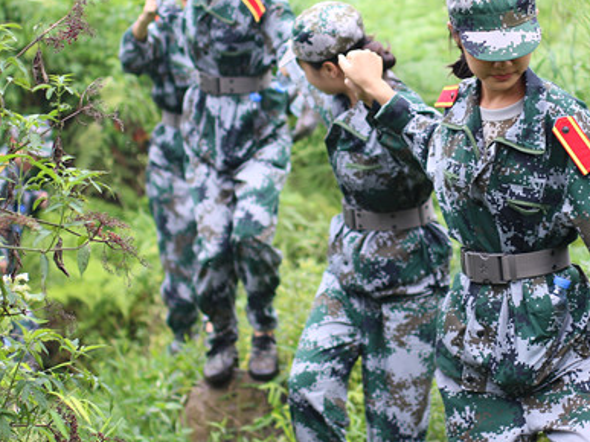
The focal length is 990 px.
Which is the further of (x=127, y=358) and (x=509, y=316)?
(x=127, y=358)

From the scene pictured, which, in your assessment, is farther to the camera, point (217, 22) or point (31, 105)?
point (31, 105)

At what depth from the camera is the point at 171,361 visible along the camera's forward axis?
5.63 meters

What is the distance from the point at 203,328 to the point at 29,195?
224 centimetres

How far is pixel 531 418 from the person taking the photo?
9.81 feet

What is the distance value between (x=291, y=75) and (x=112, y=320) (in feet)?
9.76

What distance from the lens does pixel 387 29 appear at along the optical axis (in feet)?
24.4

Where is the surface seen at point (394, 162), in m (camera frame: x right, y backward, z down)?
(0.37, -3.63, -0.22)

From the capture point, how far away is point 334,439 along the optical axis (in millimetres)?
3792

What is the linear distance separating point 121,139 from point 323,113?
4.05m

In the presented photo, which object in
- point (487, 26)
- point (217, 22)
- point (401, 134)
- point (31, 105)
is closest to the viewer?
point (487, 26)

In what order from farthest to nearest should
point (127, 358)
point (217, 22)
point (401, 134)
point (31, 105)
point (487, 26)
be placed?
point (31, 105), point (127, 358), point (217, 22), point (401, 134), point (487, 26)

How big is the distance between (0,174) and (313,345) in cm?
145

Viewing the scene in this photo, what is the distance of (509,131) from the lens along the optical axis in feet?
9.58

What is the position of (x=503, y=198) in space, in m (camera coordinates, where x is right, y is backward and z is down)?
(0.63, -2.94, -0.07)

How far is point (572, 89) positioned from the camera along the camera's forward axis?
469 cm

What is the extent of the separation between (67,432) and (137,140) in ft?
17.0

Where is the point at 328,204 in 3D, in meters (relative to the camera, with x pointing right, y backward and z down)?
(0.25, -7.18, -0.12)

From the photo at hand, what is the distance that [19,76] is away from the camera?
279 cm

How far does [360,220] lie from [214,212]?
144 centimetres

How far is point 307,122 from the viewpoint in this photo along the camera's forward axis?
194 inches

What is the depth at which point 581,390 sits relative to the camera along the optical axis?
9.69 ft

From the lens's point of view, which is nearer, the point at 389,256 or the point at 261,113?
the point at 389,256
